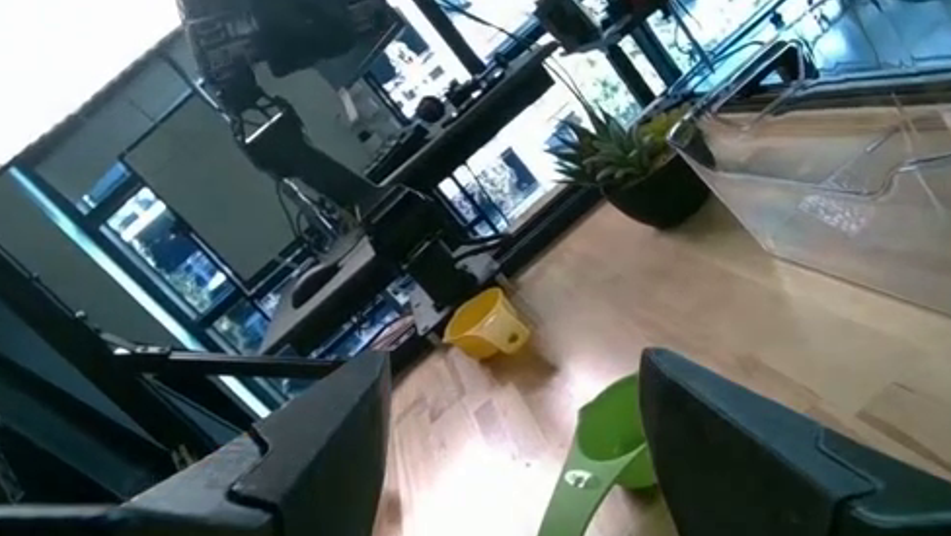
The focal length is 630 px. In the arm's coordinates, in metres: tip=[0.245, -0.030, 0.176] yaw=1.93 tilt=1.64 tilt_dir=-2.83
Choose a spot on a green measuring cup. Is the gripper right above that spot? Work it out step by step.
Green measuring cup: pixel (608, 418)
Going straight down, the gripper lands: below the picture
Error right in the picture ≈ -0.030 m
Error up in the picture ≈ 0.242 m
Picture right, in the arm's axes = (cos(yaw), sin(yaw)) = (cos(1.93), sin(1.93)) = (-0.352, 0.936)
Picture up, in the arm's axes = (-sin(yaw), cos(yaw)) = (-0.936, -0.352)
Move = error right × picture right + error up × picture up = -0.030 × (-0.352, 0.936) + 0.242 × (-0.936, -0.352) = (-0.216, -0.113) m
Goal = tip + move = (0.245, -0.030) + (-0.216, -0.113) = (0.029, -0.143) m
Distance to move = √((-0.216)² + (-0.113)²) = 0.244 m
Lined up (within 0.02 m)? 0.244 ≥ 0.02, so no
